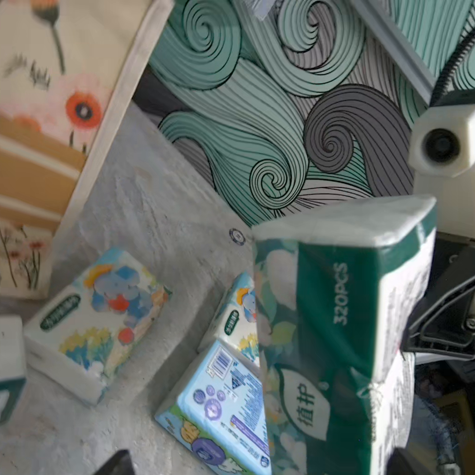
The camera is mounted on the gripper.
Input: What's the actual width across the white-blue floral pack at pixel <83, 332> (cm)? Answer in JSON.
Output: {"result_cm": 9}
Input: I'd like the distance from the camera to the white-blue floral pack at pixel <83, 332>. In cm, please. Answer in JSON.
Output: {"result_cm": 30}
